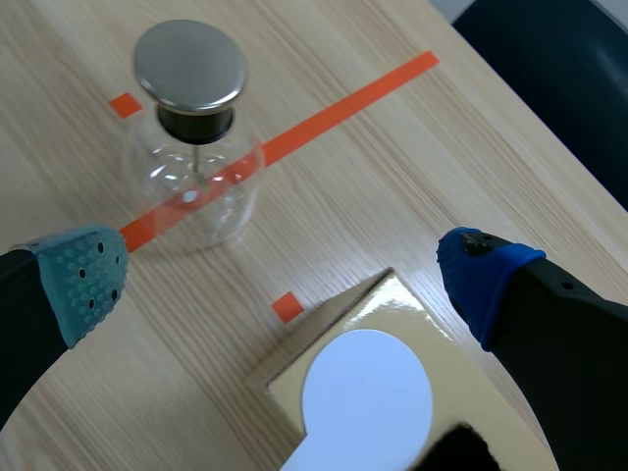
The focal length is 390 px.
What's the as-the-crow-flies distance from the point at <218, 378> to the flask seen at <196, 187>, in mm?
Close to 150mm.
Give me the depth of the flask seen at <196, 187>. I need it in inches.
About 12.4in from the camera.
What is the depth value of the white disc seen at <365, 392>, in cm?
19.1cm from the camera.
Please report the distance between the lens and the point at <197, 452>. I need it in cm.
It's roughly 25.3cm from the lens.
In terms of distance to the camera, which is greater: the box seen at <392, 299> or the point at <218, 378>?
The point at <218, 378> sits farther back.
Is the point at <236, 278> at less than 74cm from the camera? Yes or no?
yes
